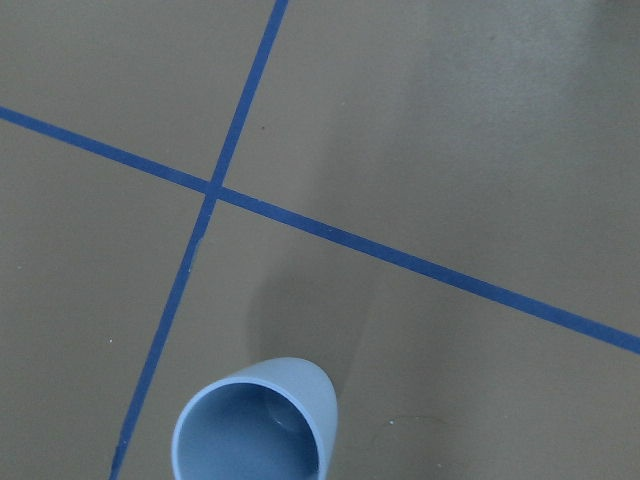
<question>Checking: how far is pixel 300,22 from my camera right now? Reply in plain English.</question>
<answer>Depth: 33.7 cm.</answer>
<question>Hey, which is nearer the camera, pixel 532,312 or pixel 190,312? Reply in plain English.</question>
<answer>Pixel 532,312 is closer.</answer>
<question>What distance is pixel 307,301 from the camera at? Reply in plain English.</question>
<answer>It's about 32.8 cm away.</answer>
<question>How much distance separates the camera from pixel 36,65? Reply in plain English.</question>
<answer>The camera is 38.0 cm from pixel 36,65.</answer>
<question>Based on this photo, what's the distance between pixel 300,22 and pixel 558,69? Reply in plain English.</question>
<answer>I get 18.0 cm.</answer>
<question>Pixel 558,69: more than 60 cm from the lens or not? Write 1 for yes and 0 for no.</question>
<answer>0</answer>
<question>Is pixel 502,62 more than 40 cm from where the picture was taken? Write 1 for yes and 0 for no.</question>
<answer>0</answer>
